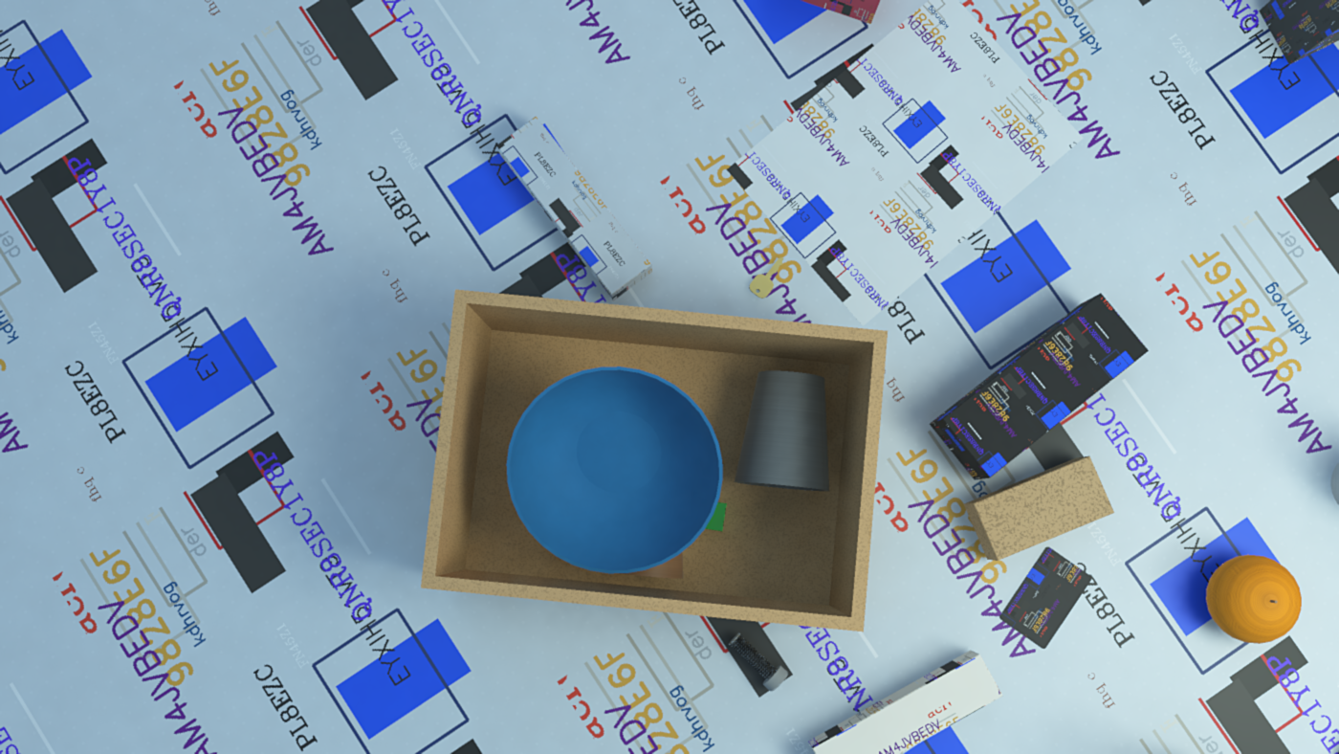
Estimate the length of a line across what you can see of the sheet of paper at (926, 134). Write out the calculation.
Real size ~ 29.6 cm
Endpoints: (795, 247), (1013, 61)
Size in the image = sqrt((1013 - 795)**2 + (247 - 61)**2) = 287 px
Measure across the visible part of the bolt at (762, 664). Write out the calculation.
Real size ~ 6.2 cm
Endpoints: (734, 637), (781, 683)
Size in the image = sqrt((781 - 734)**2 + (683 - 637)**2) = 66 px
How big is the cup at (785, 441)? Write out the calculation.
Real size ~ 10.8 cm
Endpoints: (781, 487), (792, 372)
Size in the image = sqrt((792 - 781)**2 + (487 - 372)**2) = 116 px
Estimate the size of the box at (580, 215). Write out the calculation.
Real size ~ 19.3 cm
Endpoints: (515, 131), (633, 284)
Size in the image = sqrt((633 - 515)**2 + (284 - 131)**2) = 193 px
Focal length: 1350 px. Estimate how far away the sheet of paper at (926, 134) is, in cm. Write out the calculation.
Depth = focal length * real size / size in the image = 1350 * 29.6 / 287 = 139.2 cm
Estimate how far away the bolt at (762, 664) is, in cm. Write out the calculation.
Depth = focal length * real size / size in the image = 1350 * 6.2 / 66 = 126.8 cm
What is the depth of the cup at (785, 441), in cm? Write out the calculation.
Depth = focal length * real size / size in the image = 1350 * 10.8 / 116 = 125.7 cm
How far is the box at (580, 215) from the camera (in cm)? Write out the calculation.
Depth = focal length * real size / size in the image = 1350 * 19.3 / 193 = 135.0 cm
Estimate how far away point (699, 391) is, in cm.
134.1
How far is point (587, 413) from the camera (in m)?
1.241
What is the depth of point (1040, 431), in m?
1.271
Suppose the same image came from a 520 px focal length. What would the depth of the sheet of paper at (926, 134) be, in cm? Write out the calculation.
Depth = focal length * real size / size in the image = 520 * 29.6 / 287 = 53.6 cm
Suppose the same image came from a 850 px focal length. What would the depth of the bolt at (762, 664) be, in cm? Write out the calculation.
Depth = focal length * real size / size in the image = 850 * 6.2 / 66 = 79.8 cm
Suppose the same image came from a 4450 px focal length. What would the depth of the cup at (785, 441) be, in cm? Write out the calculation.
Depth = focal length * real size / size in the image = 4450 * 10.8 / 116 = 414.3 cm
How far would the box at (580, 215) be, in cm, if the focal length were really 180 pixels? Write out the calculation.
Depth = focal length * real size / size in the image = 180 * 19.3 / 193 = 18.0 cm
